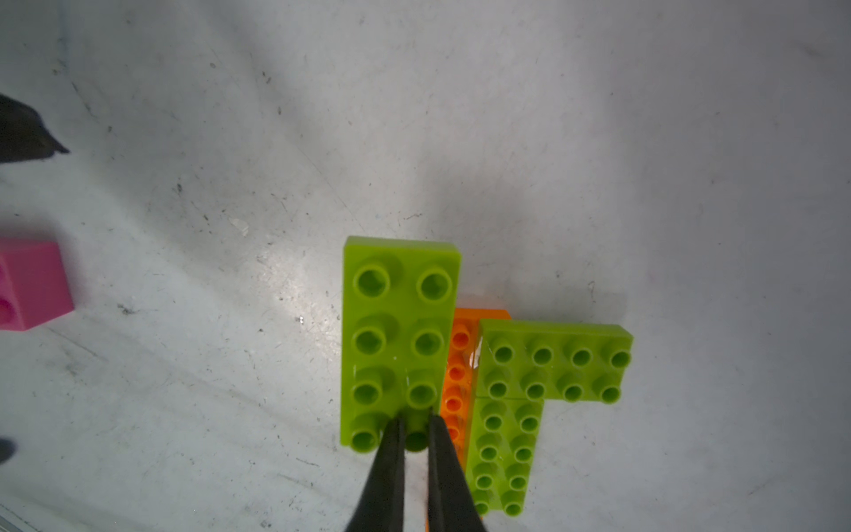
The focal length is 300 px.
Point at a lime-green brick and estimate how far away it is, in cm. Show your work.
Location: (397, 318)
Edges: (342, 343), (448, 351)
Size in pixels = √((448 - 342)² + (351 - 343)²) = 106 px
True size ≈ 3.2 cm
Distance = focal length × true size / size in pixels = 300 × 3.2 / 106 = 9.1 cm
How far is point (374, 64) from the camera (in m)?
0.114
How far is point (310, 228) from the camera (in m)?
0.131
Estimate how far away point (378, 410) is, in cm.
9.4
